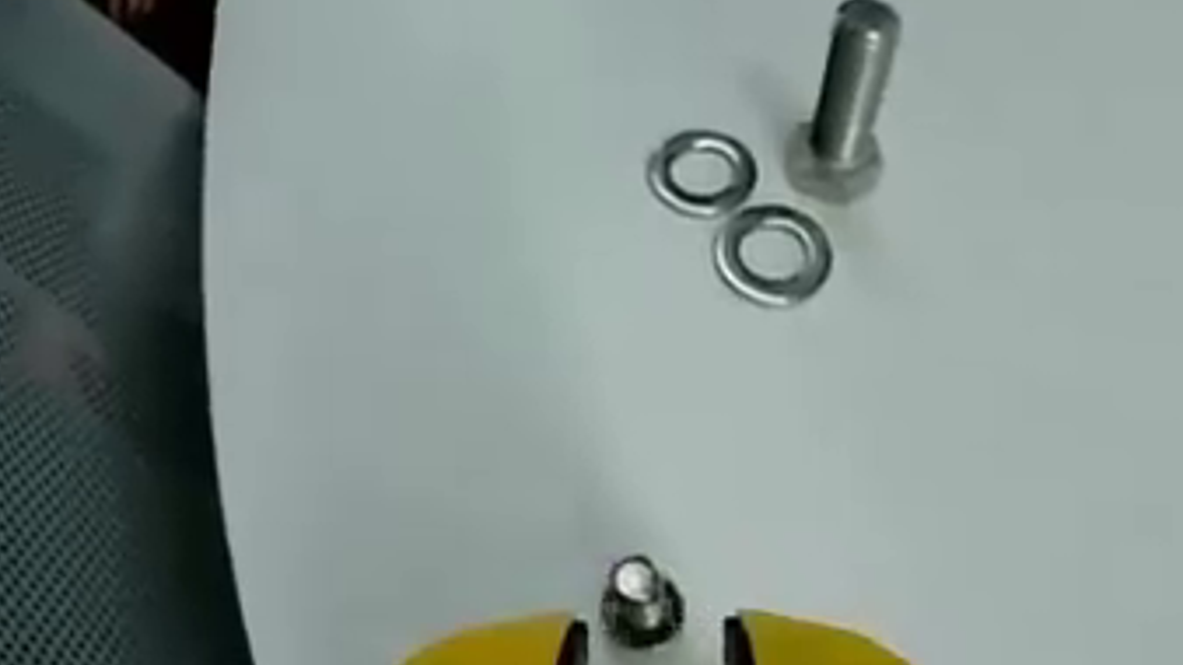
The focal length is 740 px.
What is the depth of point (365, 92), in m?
0.28
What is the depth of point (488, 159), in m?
0.26
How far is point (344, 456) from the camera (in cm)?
20.1
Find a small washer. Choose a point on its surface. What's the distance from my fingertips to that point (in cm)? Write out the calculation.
Where the fingertips would meet: pixel (685, 591), depth ≈ 12.8 cm
Small washer: pixel (764, 222), depth ≈ 23.6 cm
Forward = object depth − fingertip depth = 23.6 − 12.8 = 10.8 cm
Right of the fingertips ≈ 3.4 cm
Down from the fingertips ≈ -7.7 cm
Distance = √(forward² + right² + down²) = √(10.8² + 3.4² + (-7.7)²) = 13.7 cm
